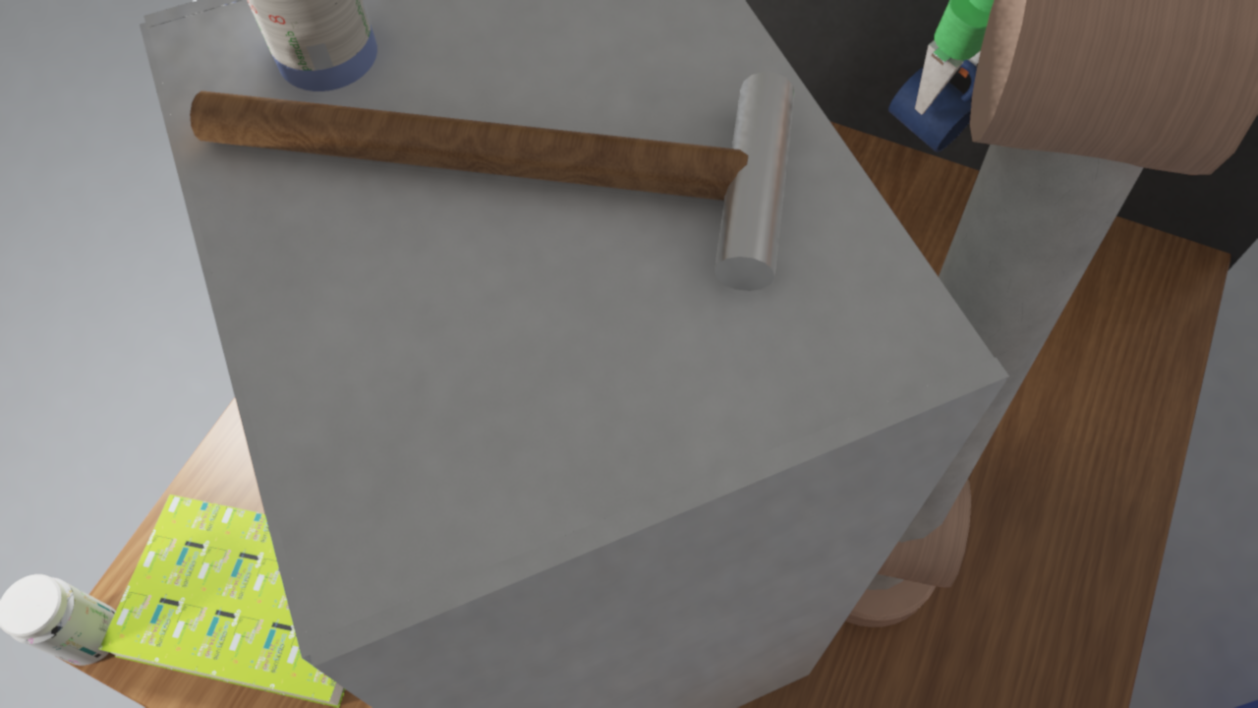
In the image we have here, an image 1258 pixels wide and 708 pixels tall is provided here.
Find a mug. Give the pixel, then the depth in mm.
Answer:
(937, 112), 1127 mm

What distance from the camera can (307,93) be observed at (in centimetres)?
51.7

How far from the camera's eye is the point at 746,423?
1.376ft

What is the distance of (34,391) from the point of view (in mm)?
1951

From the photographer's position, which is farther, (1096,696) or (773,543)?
(1096,696)

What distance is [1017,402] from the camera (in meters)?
1.124

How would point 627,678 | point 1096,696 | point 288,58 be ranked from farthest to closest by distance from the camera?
point 1096,696 → point 627,678 → point 288,58

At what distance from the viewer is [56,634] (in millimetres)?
922

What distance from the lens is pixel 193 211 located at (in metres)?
0.481

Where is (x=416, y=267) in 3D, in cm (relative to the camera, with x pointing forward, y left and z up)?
(46.2, 10.0, 4.0)

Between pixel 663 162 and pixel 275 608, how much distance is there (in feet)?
2.420

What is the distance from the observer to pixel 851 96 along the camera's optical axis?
4.201ft

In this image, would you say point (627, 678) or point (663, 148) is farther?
point (627, 678)

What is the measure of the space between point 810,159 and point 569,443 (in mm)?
190

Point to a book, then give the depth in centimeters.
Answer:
(214, 605), 99.7 centimeters

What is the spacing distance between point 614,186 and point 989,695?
743 mm

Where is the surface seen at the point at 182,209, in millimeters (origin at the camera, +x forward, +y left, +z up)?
(2162, 977, 315)

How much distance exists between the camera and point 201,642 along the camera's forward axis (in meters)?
0.980

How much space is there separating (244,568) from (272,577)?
0.107ft
